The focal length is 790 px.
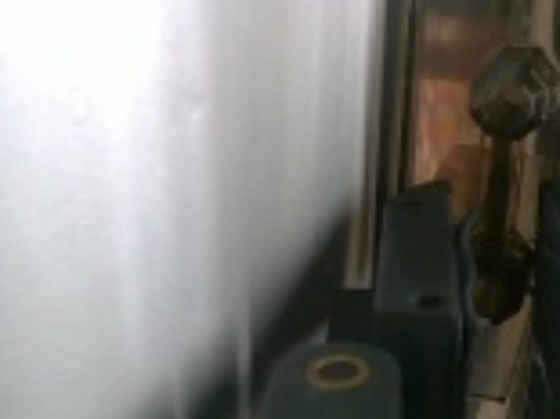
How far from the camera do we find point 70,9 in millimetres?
50

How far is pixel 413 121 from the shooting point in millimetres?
102

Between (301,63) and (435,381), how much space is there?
3.3cm

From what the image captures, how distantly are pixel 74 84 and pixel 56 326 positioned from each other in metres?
0.016

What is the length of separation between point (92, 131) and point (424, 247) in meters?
0.041

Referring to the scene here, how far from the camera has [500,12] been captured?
9.8 cm

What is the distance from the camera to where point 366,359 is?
67 millimetres

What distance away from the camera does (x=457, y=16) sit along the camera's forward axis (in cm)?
9.7

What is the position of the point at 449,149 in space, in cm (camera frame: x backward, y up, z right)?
(-10.4, 0.8, 2.3)

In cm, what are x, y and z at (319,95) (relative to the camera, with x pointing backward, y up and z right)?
(-8.3, 1.2, 0.4)

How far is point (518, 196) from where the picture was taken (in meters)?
0.100

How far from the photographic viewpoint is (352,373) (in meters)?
0.066

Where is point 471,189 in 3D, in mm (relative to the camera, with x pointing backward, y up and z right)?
(-101, 3, 25)

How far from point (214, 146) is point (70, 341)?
21 millimetres

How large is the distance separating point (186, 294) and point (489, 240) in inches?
1.70

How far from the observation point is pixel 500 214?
0.321 ft

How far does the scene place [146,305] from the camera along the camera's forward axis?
6.6cm
